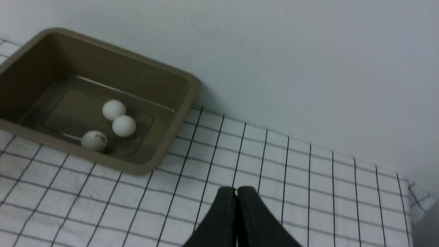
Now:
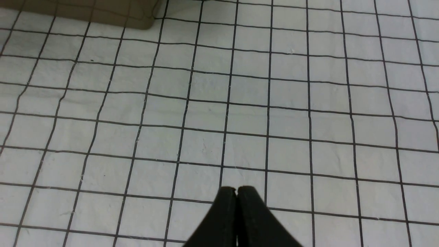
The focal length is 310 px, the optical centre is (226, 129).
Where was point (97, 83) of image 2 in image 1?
[91, 217]
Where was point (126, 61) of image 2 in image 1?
[118, 201]
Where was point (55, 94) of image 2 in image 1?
[56, 222]
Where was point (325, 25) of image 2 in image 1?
[271, 192]
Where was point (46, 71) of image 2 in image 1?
[53, 201]
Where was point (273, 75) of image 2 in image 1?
hidden
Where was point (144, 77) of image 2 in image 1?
[129, 217]
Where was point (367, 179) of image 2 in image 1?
out of view
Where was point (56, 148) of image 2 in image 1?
out of view
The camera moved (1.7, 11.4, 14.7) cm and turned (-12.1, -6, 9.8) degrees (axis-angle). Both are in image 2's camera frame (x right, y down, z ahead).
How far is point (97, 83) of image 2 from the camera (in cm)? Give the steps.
Match in image 1: (91, 217)
Lens distortion: small
Without the rotation = (91, 217) rotated by (12.1, 6, -9.8) degrees = (143, 165)
Disparity in y = 165 − 83 = 82 px
Pixels from centre = 165 − 129 = 36 px
Depth = (focal length × move down − pixels from centre × move ahead) ÷ disparity = (310 × 11.4 − 36 × 14.7) ÷ 82 = (3534 − 529.2) ÷ 82 = 3004.8 ÷ 82 = 36.6 cm
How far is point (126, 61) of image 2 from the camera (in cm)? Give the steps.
Match in image 1: (118, 201)
Lens distortion: small
Without the rotation = (118, 201) rotated by (12.1, 6, -9.8) degrees = (163, 147)
Disparity in y = 147 − 61 = 86 px
Pixels from centre = 147 − 129 = 18 px
Depth = (focal length × move down − pixels from centre × move ahead) ÷ disparity = (310 × 11.4 − 18 × 14.7) ÷ 86 = (3534 − 264.6) ÷ 86 = 3269.4 ÷ 86 = 38.0 cm
